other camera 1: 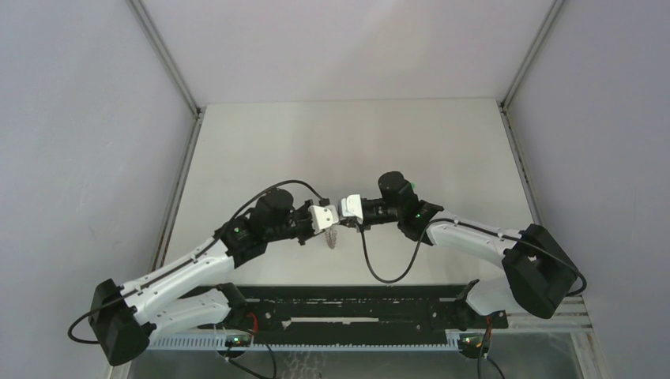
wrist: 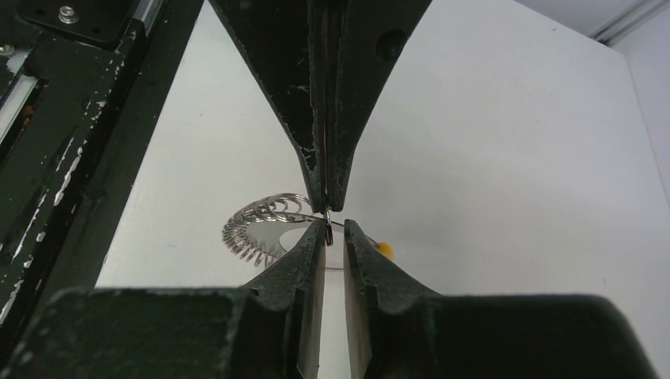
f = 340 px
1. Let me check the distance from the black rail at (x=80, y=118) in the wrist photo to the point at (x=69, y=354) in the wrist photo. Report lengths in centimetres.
30.5 cm
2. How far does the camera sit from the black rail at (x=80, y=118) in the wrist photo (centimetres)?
26.5 cm
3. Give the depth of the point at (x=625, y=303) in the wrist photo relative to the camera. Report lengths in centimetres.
41.0 cm
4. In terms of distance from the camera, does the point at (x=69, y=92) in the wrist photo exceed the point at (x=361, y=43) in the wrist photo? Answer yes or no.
Yes
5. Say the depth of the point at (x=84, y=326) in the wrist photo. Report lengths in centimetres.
3.1 cm
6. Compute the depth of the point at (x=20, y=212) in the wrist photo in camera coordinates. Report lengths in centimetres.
23.2 cm
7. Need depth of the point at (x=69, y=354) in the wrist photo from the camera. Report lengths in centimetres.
2.9 cm
